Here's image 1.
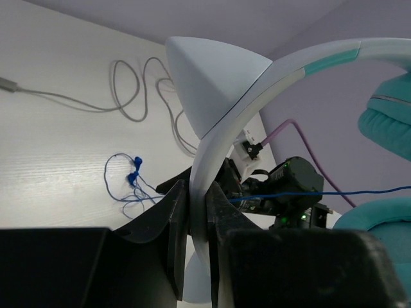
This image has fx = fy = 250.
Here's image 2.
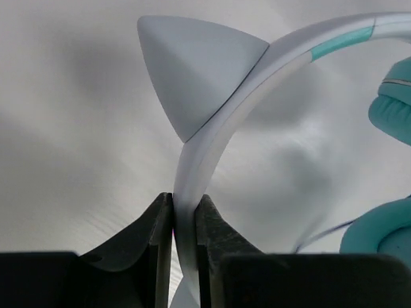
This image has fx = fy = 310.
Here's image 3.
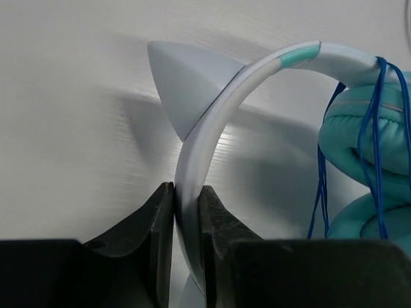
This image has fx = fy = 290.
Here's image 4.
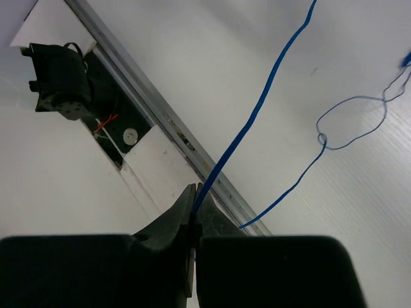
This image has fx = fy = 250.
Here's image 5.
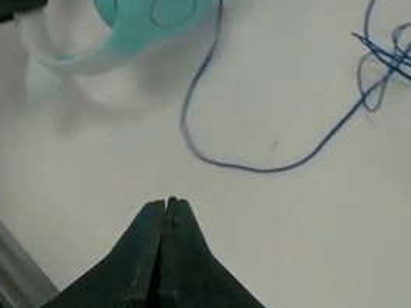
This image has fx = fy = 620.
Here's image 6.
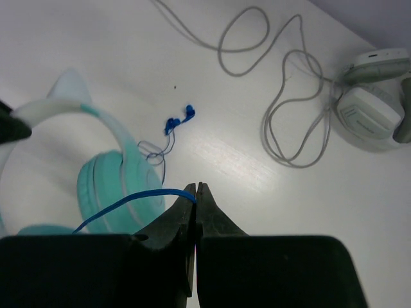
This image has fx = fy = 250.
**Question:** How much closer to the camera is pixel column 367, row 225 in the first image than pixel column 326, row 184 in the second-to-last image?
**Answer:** 0.223 m

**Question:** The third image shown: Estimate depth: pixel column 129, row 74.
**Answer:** 0.188 m

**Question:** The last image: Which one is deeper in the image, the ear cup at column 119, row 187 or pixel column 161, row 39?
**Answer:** pixel column 161, row 39

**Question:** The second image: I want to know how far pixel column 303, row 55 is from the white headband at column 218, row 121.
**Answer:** 0.036 m

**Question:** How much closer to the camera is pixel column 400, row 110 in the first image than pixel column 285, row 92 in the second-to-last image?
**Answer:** 0.315 m

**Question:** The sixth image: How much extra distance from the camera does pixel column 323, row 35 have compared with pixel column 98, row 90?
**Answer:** 0.107 m

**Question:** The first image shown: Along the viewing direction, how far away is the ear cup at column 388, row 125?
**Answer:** 0.118 m

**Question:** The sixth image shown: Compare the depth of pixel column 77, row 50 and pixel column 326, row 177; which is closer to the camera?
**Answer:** pixel column 77, row 50

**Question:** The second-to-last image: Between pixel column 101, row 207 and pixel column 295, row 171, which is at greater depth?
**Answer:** pixel column 101, row 207

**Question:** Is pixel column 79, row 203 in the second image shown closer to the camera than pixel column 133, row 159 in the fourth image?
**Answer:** yes

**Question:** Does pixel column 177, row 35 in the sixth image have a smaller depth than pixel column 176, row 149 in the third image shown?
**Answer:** no

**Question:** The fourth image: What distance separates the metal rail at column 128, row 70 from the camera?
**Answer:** 0.444 m

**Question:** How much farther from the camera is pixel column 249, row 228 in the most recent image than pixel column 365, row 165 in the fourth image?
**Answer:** 0.134 m

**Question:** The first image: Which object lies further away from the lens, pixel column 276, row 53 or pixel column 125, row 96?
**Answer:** pixel column 276, row 53

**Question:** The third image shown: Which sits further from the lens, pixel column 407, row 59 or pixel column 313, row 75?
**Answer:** pixel column 407, row 59

